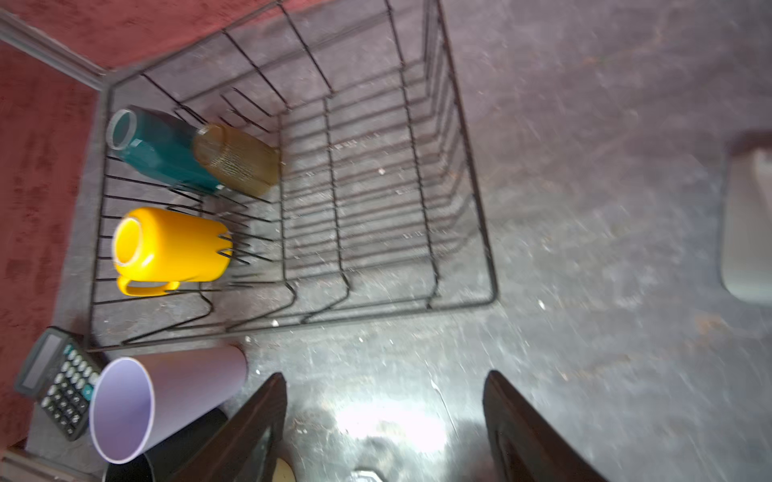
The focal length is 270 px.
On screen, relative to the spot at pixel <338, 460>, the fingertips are higher.
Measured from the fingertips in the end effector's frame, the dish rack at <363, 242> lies 2.6 cm left, 7.5 cm down and 24.7 cm forward.
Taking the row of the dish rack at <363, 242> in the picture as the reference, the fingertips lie below it.
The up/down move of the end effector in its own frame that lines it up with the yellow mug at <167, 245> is 5.4 cm down.
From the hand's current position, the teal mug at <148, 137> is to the left.
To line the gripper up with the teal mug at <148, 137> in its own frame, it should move 26.8 cm left and 4.4 cm up.
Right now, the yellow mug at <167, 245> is 31.5 cm from the gripper tips.
